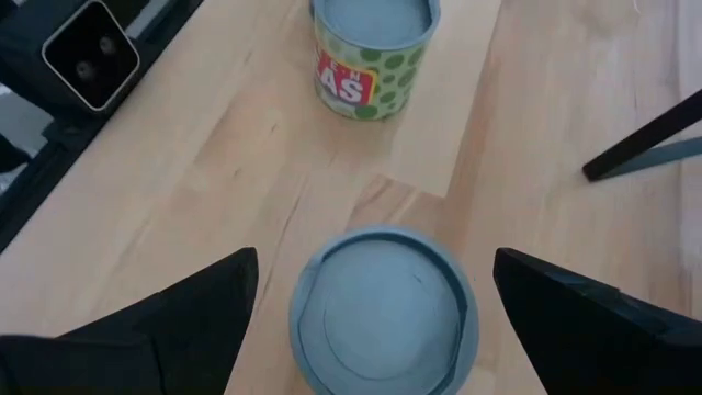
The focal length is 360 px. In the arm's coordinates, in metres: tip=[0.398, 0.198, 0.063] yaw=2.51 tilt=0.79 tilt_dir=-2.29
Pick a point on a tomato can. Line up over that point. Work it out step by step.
Tomato can: at (382, 309)
Going straight down, the gripper lands at: (371, 277)
Offset right in the picture: about 0.004 m
Offset up in the picture: about -0.012 m
Picture right, in the arm's axes = (cos(yaw), sin(yaw)) = (cos(2.51), sin(2.51)) = (-0.807, 0.590)
Picture up, in the arm's axes = (-sin(yaw), cos(yaw)) = (-0.590, -0.807)
Move = offset right * picture right + offset up * picture up = 0.004 * (-0.807, 0.590) + (-0.012) * (-0.590, -0.807) = (0.004, 0.012) m
New position = tip + move = (0.398, 0.198) + (0.004, 0.012) = (0.402, 0.210) m
Length of the move = sqrt(0.004^2 + 0.012^2) = 0.013 m
Lined up to begin with (within 0.02 m)? 0.013 < 0.02, so yes
